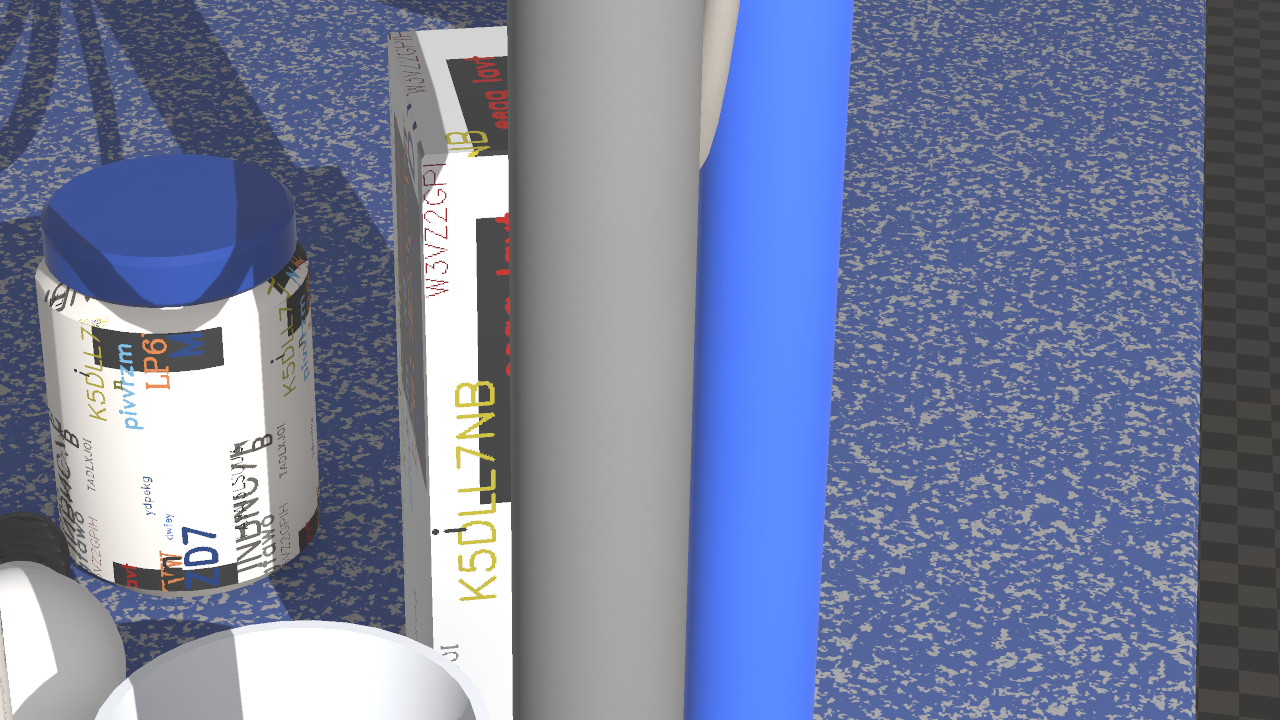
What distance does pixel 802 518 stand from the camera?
565 millimetres

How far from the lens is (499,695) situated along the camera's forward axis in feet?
2.105

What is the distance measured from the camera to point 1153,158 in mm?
1045

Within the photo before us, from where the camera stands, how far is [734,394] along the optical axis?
549 millimetres

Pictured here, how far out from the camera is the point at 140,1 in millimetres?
1167

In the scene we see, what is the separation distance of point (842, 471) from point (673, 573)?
500mm

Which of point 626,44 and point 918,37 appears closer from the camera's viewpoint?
point 626,44

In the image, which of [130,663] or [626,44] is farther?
[130,663]

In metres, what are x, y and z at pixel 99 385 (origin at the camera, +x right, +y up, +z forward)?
(-0.145, -0.007, 0.740)

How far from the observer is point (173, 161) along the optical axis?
77.5 centimetres

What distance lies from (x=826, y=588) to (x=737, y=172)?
0.920 feet

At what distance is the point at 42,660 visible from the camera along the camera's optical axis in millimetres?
675

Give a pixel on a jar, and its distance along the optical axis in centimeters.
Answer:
(179,373), 73.5 centimeters

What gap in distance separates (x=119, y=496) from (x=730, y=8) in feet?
1.237

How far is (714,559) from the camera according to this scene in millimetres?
569

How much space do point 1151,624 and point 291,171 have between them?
397 millimetres

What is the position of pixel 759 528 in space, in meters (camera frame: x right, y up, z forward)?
(0.024, -0.034, 0.562)

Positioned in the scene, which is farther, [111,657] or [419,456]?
[111,657]
